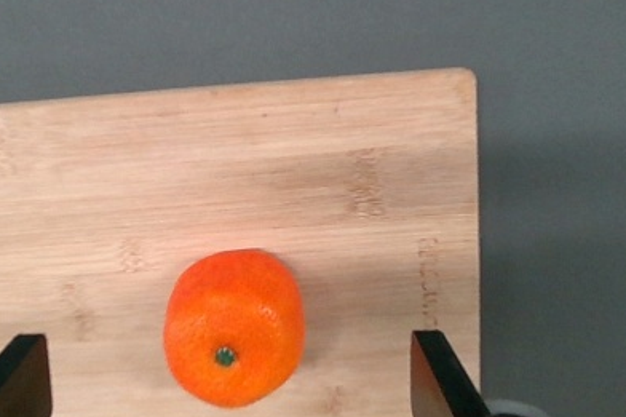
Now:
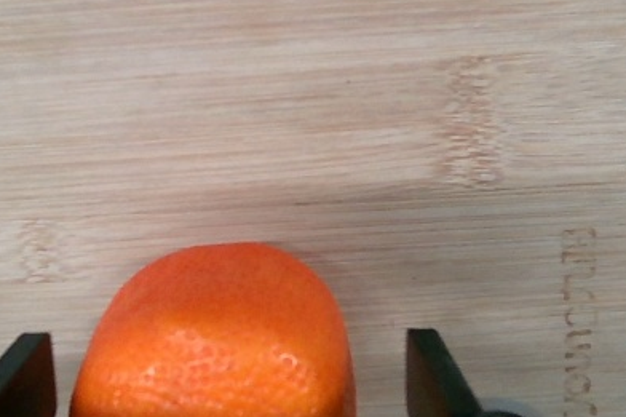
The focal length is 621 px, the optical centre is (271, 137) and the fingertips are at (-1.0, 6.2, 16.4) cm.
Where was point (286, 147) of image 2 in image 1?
[266, 198]
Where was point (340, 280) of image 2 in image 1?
[298, 268]
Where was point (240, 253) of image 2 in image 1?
[243, 257]
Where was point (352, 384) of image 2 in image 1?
[299, 322]
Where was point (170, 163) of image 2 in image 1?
[203, 207]
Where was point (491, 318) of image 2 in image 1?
[381, 287]
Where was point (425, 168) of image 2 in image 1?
[343, 207]
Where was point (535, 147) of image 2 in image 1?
[403, 196]
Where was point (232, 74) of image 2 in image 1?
[236, 160]
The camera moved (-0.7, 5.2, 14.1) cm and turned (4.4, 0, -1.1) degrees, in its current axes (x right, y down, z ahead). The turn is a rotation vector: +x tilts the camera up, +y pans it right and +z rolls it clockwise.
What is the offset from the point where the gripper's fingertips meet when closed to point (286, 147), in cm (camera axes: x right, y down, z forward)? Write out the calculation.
In image 1: (266, 198)
Lens distortion: small
With the camera's turn undone = (266, 198) rotated by (-4.4, 0, 1.1) degrees = (264, 246)
Shift in y = 246 - 147 = 99 px
Pixels from centre = 246 - 137 = 109 px
Depth = (focal length * move down - pixels from centre * move ahead) / shift = (621 * 5.2 - 109 * 14.1) / 99 = (3229.2 - 1536.9) / 99 = 1692.3 / 99 = 17.1 cm
Right of the camera = (x - centre x) * depth / focal length = (286 - 271) * 17.1 / 621 = 0.4 cm
Down from the camera = (y - centre y) * depth / focal length = (147 - 137) * 17.1 / 621 = 0.3 cm
From the fingertips = (right, down, depth) - fingertips = (0.4, 0.3, 17.1) - (-1.0, 6.2, 16.4) = (1.4, -5.9, 0.7) cm
If I closed now, would that point be between the fingertips? no
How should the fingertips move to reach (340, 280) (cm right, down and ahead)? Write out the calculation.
In image 1: (298, 268)
Lens distortion: small
With the camera's turn undone = (298, 268) rotated by (-4.4, 0, 1.1) degrees = (295, 319)
Shift in x = 295 - 340 = -45 px
Pixels from centre = 295 - 271 = 24 px
Depth = (focal length * move right - pixels from centre * move ahead) / shift = (621 * (-0.7) - 24 * 14.1) / (-45) = (-434.7 - 338.4) / (-45) = -773.1 / (-45) = 17.2 cm
Right of the camera = (x - centre x) * depth / focal length = (340 - 271) * 17.2 / 621 = 1.9 cm
Down from the camera = (y - centre y) * depth / focal length = (280 - 137) * 17.2 / 621 = 4.0 cm
From the fingertips = (right, down, depth) - fingertips = (1.9, 4.0, 17.2) - (-1.0, 6.2, 16.4) = (2.9, -2.2, 0.8) cm
If I closed now, would that point be between the fingertips? no
